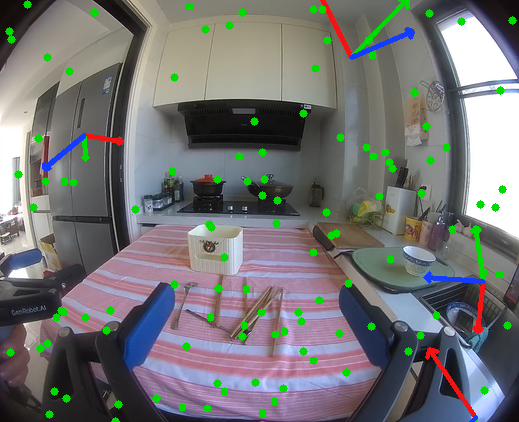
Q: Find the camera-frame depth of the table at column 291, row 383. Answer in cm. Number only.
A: 25.2
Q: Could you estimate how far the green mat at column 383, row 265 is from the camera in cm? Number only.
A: 50.5
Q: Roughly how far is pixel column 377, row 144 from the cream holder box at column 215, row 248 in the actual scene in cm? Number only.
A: 107.7
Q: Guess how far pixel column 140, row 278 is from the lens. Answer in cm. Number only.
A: 52.8
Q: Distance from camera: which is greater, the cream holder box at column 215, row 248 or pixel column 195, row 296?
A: cream holder box at column 215, row 248
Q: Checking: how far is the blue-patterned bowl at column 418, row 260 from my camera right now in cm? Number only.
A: 40.3
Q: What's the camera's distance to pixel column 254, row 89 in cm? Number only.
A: 105.5
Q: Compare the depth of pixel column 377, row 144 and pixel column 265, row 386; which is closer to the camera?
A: pixel column 265, row 386
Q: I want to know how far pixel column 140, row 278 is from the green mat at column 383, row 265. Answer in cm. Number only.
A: 74.6
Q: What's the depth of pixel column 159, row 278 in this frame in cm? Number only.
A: 54.7
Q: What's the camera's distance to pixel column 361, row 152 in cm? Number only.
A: 105.7
